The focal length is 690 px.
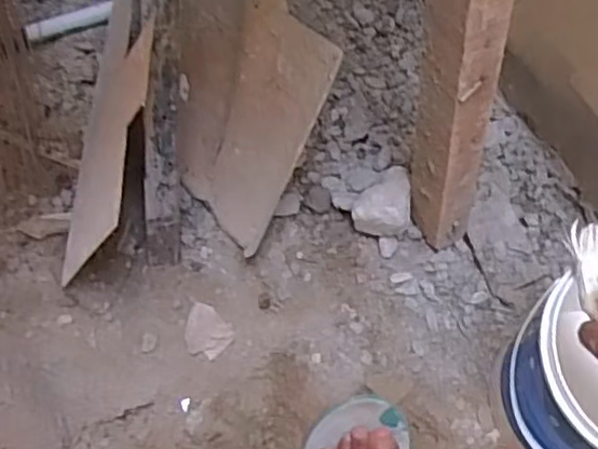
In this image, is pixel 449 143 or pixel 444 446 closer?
pixel 449 143

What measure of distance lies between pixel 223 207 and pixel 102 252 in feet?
0.46

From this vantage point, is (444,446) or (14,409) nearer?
(14,409)

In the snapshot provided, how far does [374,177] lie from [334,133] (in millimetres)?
83

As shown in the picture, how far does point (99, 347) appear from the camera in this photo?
28.06 inches

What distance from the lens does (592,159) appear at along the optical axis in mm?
712

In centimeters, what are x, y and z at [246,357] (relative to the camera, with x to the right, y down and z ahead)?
(-5.4, 13.9, 71.4)

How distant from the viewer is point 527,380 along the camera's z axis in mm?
576

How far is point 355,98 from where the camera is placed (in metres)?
0.84

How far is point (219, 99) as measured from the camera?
766 millimetres

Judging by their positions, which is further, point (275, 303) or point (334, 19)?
point (334, 19)

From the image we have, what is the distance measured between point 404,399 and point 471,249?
0.614 feet

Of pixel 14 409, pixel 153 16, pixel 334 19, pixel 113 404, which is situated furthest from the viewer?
pixel 334 19

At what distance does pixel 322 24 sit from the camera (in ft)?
2.99

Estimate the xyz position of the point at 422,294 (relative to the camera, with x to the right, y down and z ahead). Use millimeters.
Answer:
(136, 76, 748)

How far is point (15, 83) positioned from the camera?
2.471 ft

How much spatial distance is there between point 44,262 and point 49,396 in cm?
15.0

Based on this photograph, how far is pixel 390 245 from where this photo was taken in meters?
0.77

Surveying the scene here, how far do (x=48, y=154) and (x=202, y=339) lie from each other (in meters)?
0.28

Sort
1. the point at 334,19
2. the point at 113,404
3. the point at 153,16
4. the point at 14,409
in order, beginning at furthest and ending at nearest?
1. the point at 334,19
2. the point at 113,404
3. the point at 153,16
4. the point at 14,409

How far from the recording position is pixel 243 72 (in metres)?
0.72

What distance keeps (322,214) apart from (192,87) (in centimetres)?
20.3

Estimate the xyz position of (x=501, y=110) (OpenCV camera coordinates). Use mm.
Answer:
(241, -135, 813)
